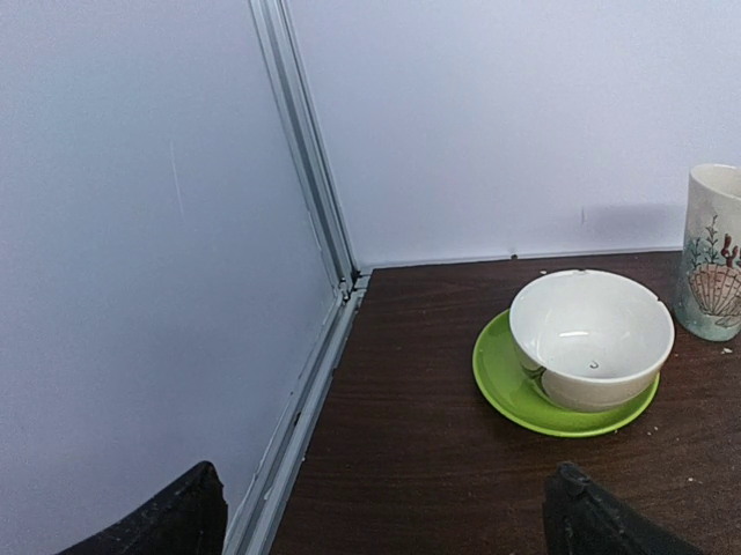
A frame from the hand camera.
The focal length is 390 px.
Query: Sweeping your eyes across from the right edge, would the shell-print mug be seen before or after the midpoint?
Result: before
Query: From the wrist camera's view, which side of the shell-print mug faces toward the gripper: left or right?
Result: left
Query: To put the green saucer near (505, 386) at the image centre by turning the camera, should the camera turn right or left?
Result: right
